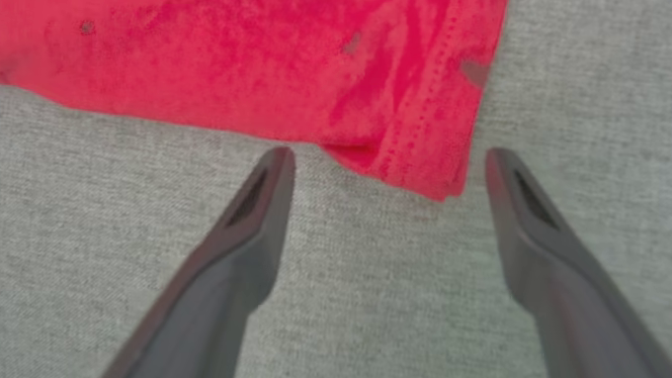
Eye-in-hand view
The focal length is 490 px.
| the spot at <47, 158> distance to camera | 6.3 in |
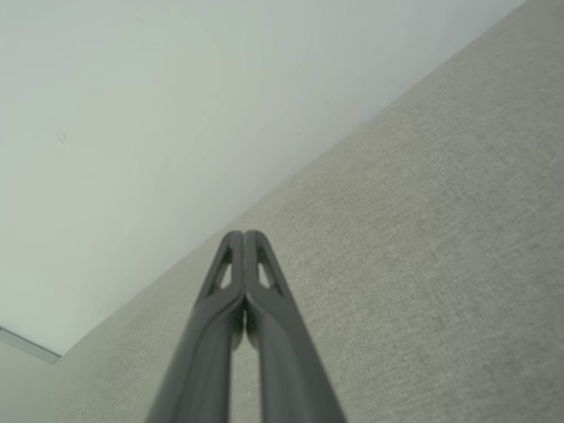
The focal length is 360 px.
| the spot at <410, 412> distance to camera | 7.3 in |
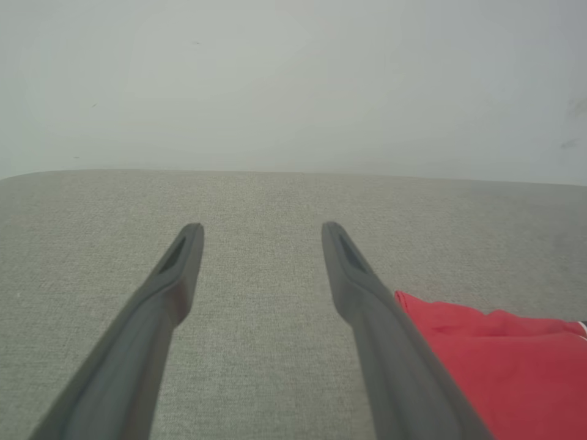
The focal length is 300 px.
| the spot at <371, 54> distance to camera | 22.1 in |
